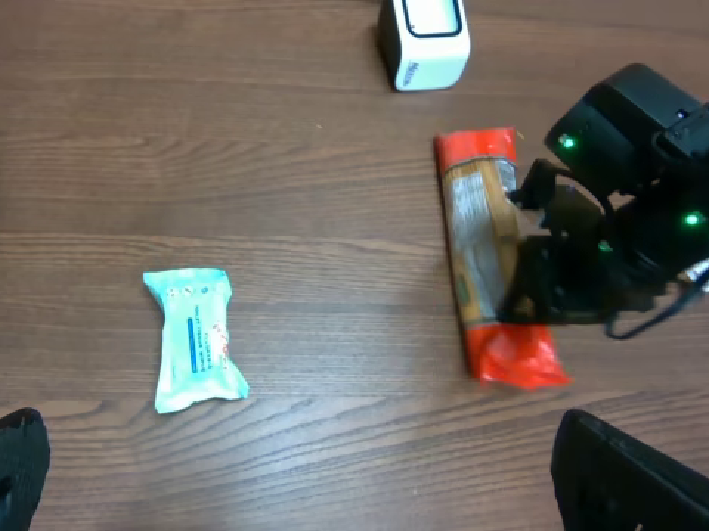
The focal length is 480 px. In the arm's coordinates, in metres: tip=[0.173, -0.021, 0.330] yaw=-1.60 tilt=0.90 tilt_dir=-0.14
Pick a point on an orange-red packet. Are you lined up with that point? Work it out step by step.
Orange-red packet: pixel (513, 354)
Going straight down, the gripper lands at: (232, 474)
Error right in the picture ~ 0.249 m
Error up in the picture ~ 0.103 m
Picture right, in the arm's axes = (cos(yaw), sin(yaw)) = (cos(-1.60), sin(-1.60)) = (-0.029, -1.000)
Picture up, in the arm's axes = (-sin(yaw), cos(yaw)) = (1.000, -0.029)
Move = error right * picture right + error up * picture up = 0.249 * (-0.029, -1.000) + 0.103 * (1.000, -0.029) = (0.096, -0.252) m
Target = tip + move = (0.173, -0.021) + (0.096, -0.252) = (0.269, -0.273) m
Distance to move = sqrt(0.096**2 + (-0.252)**2) = 0.270 m
Lined up (within 0.02 m)? 0.270 >= 0.02, so no
